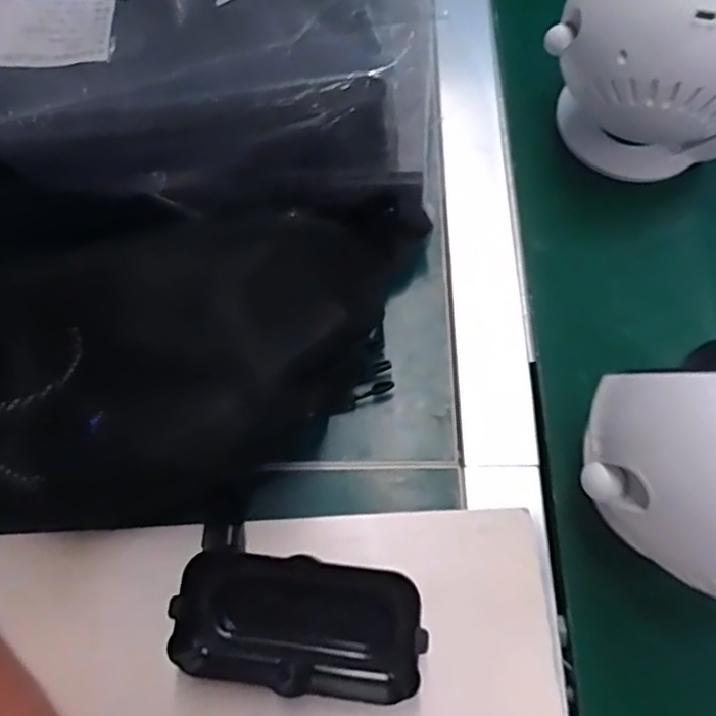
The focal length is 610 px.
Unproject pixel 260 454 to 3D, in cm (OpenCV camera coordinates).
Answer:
(-5.2, 5.0, 33.2)

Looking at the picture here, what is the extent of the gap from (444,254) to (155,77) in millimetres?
186

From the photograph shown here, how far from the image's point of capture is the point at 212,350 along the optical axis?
314 mm

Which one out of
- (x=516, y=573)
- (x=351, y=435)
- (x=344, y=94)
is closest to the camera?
(x=344, y=94)

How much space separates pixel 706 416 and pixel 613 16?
19.9 cm

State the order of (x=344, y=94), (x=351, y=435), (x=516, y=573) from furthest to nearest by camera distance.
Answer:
(x=351, y=435)
(x=516, y=573)
(x=344, y=94)

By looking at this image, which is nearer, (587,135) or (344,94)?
(344,94)

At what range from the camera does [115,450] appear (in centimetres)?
31.8

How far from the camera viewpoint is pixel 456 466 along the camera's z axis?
1.073ft

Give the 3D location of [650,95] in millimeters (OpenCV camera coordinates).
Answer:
(146, -131, 295)

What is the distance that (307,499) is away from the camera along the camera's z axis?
1.071 feet

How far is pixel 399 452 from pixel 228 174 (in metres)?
0.172

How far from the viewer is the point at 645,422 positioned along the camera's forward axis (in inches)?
9.20

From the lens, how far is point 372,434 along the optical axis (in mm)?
338

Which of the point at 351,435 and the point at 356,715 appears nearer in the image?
the point at 356,715

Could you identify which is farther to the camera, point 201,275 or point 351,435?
point 351,435

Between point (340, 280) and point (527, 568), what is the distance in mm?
172

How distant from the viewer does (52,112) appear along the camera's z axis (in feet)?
0.914

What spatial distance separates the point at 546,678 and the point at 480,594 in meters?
0.044

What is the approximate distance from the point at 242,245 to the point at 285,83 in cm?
8.1

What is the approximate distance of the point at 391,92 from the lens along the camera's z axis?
0.935ft

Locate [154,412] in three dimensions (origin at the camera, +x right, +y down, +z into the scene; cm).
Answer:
(-10.5, 2.7, 31.8)

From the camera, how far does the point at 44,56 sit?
0.301m
